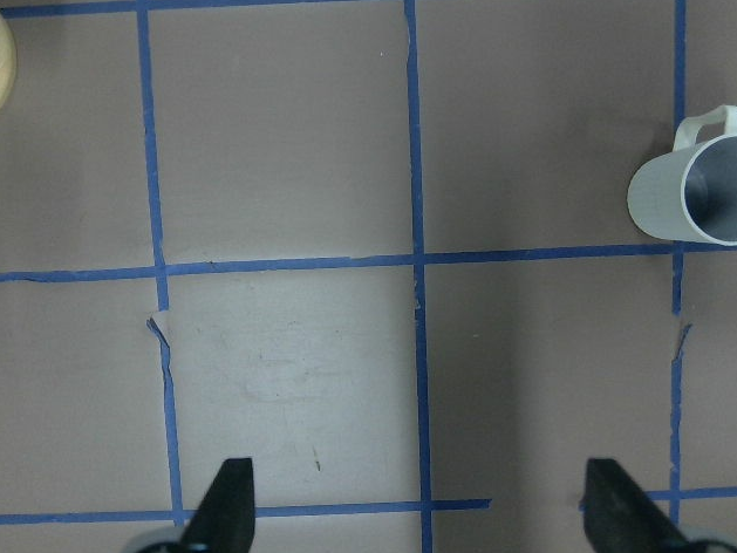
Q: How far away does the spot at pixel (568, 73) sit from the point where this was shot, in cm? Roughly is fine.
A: 49 cm
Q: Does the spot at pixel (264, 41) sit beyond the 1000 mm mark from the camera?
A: no
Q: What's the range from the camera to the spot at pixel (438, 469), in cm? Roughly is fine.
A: 52 cm
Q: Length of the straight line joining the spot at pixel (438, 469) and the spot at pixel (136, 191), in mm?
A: 386 mm
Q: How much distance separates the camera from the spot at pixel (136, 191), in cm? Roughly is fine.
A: 50 cm
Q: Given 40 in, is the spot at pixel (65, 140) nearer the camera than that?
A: yes
